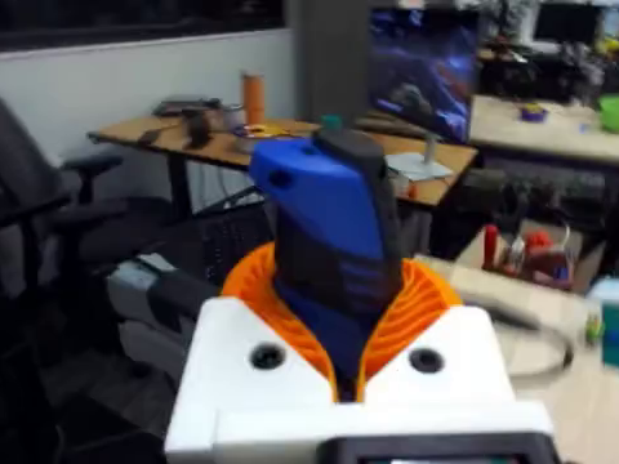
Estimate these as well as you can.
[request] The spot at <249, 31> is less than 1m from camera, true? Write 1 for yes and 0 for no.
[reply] 0
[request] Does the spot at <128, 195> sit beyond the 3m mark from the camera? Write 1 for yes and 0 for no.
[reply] 0
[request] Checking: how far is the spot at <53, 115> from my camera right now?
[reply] 2.09m
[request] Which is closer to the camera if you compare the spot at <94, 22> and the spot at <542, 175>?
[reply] The spot at <94, 22>
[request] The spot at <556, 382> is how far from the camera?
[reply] 0.62m
